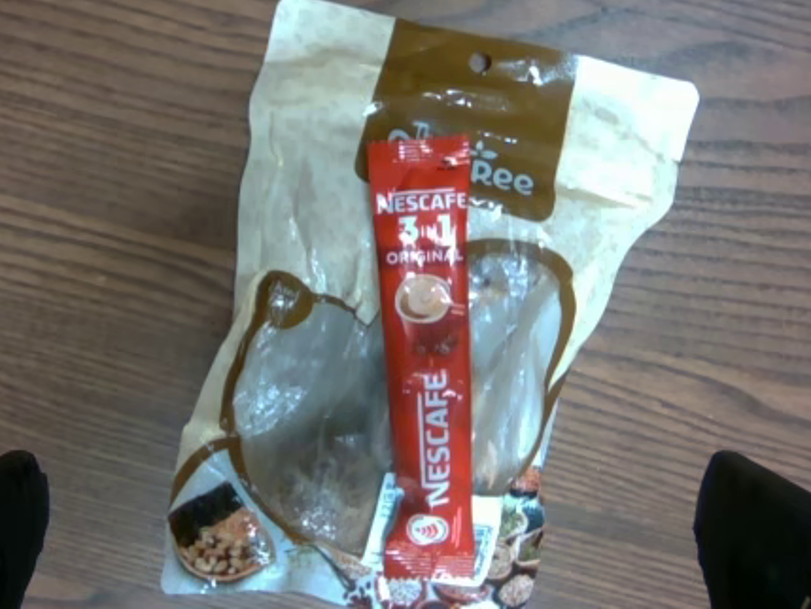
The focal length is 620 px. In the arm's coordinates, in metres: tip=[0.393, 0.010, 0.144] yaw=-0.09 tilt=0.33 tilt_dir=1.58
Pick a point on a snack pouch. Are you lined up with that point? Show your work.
Snack pouch: pixel (571, 123)
Spot straight below the gripper: (371, 321)
Gap right in the picture: about 0.070 m
Gap up in the picture: about 0.069 m
Picture right, in the arm's axes = (cos(yaw), sin(yaw)) = (cos(-0.09), sin(-0.09)) = (0.996, -0.090)
Picture up, in the arm's axes = (-sin(yaw), cos(yaw)) = (0.090, 0.996)
Move = gap right * picture right + gap up * picture up = 0.070 * (0.996, -0.090) + 0.069 * (0.090, 0.996) = (0.076, 0.062) m
Goal = tip + move = (0.393, 0.010) + (0.076, 0.062) = (0.469, 0.072) m
Length of the move = sqrt(0.076^2 + 0.062^2) = 0.098 m
Lined up (within 0.02 m)? 0.098 >= 0.02, so no
